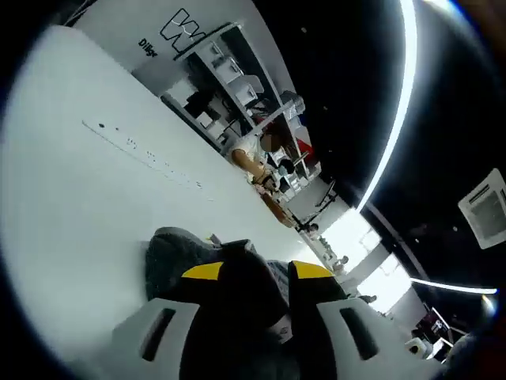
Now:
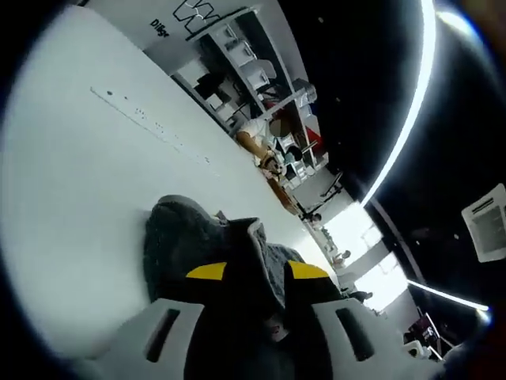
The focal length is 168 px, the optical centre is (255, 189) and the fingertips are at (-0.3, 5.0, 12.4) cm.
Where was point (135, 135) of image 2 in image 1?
[129, 169]
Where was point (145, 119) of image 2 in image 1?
[137, 148]
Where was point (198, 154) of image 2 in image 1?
[189, 179]
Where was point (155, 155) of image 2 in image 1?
[149, 187]
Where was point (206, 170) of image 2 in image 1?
[199, 195]
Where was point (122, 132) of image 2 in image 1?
[117, 167]
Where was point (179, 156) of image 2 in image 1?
[171, 184]
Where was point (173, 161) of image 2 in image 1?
[167, 191]
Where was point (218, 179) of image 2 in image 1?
[212, 203]
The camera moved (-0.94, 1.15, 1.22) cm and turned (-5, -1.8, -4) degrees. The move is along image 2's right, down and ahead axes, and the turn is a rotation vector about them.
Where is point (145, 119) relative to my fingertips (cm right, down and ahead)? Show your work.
Same point in image 1: (137, 148)
Lens distortion: too large to triangulate
Estimated depth: about 19.8 cm
Right of the camera: about -16.7 cm
Down from the camera: about -10.7 cm
Offset = (right, down, depth) - fingertips = (-16.7, -10.7, 19.8) - (-0.3, 5.0, 12.4) = (-16.4, -15.7, 7.4) cm
Is that point where the fingertips would close? no
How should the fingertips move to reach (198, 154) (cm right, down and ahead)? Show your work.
Same point in image 1: (189, 179)
Lens distortion: small
With the camera's turn undone = (189, 179) rotated by (5, 1.8, 4) degrees = (196, 160)
Disparity in y = 160 - 154 = 6 px, too small to triangulate
Estimated depth: about 32.0 cm
Right of the camera: about -11.5 cm
Down from the camera: about -7.0 cm
Offset = (right, down, depth) - fingertips = (-11.5, -7.0, 32.0) - (-0.3, 5.0, 12.4) = (-11.2, -12.0, 19.6) cm
Is that point where the fingertips would close? no
